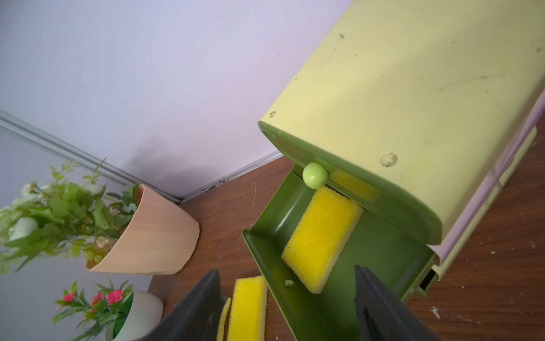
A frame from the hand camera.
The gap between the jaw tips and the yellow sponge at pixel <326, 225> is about 19 centimetres.
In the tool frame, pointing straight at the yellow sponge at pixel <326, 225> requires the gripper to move down.
